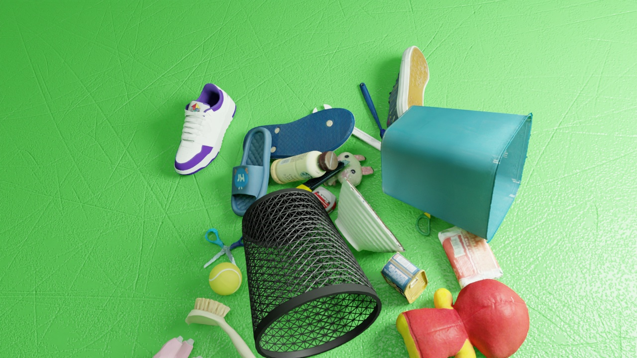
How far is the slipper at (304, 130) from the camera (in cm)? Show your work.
Edges: (271, 145), (354, 122)
Real size parallel to the image plane ≈ 20.1 cm
Size in the image = √((354 - 271)² + (145 - 122)²) = 86 px
Focal length ≈ 460 px
Depth = focal length · real size / size in the image = 460 · 20.1 / 86 = 107.5 cm
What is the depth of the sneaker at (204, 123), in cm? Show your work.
Edges: (217, 86), (181, 174)
Real size parallel to the image plane ≈ 23.4 cm
Size in the image = √((217 - 181)² + (174 - 86)²) = 95 px
Depth = focal length · real size / size in the image = 460 · 23.4 / 95 = 113.3 cm
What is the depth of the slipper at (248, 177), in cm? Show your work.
Edges: (251, 129), (243, 214)
Real size parallel to the image plane ≈ 19.3 cm
Size in the image = √((251 - 243)² + (214 - 129)²) = 85 px
Depth = focal length · real size / size in the image = 460 · 19.3 / 85 = 104.4 cm
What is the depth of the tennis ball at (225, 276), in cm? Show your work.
Edges: (208, 278), (242, 278)
Real size parallel to the image plane ≈ 6.7 cm
Size in the image = 242 - 208 = 34 px
Depth = focal length · real size / size in the image = 460 · 6.7 / 34 = 90.6 cm
